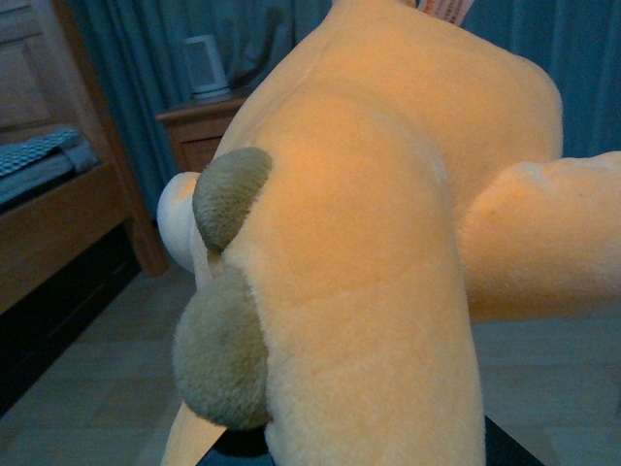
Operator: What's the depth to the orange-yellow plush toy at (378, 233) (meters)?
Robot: The camera depth at the orange-yellow plush toy at (378, 233) is 0.064 m.
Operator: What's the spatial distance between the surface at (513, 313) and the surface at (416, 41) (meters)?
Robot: Taking depth into account, the surface at (513, 313) and the surface at (416, 41) are 0.081 m apart.
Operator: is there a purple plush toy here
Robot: no
